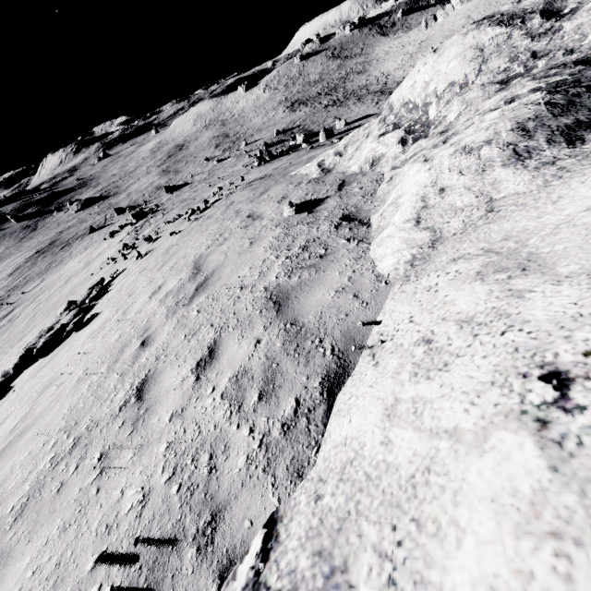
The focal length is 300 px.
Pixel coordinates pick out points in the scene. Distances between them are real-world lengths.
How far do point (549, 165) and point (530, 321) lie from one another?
7.36 feet

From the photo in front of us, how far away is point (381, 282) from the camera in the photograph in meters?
3.27

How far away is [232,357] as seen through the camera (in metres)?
3.46

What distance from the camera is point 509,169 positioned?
10.4 ft

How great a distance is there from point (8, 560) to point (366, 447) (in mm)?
3607

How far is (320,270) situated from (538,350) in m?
2.76

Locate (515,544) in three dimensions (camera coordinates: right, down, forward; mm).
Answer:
(770, 870, 1033)

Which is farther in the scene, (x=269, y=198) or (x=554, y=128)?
(x=269, y=198)

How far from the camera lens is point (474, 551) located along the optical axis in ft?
3.57

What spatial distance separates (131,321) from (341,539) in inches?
239

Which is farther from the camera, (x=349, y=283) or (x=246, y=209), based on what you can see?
(x=246, y=209)

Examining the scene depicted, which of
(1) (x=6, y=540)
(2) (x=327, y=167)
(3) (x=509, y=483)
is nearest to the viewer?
(3) (x=509, y=483)

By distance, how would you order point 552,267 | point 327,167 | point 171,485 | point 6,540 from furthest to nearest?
point 327,167
point 6,540
point 171,485
point 552,267

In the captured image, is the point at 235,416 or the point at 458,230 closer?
the point at 235,416

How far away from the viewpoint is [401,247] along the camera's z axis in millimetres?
3424

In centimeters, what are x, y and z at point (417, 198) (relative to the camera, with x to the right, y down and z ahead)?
(156, -124, 378)

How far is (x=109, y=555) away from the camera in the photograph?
89.2 inches

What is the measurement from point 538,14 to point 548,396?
25.3ft

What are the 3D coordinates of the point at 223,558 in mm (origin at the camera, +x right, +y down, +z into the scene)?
(-458, 1660, 1867)

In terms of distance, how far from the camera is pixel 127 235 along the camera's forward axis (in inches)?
1212

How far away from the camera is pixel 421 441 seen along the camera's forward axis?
158cm

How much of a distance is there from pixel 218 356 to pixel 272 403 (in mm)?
1252

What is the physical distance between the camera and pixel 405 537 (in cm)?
130
